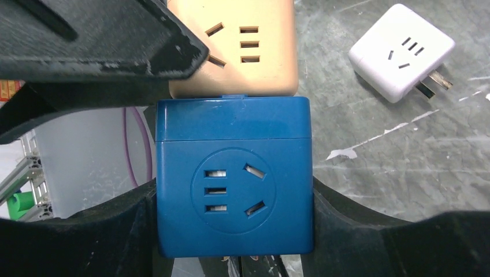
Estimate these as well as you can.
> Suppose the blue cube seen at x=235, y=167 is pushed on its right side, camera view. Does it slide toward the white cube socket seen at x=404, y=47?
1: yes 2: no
2
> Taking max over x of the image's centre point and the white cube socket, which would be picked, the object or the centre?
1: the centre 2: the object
2
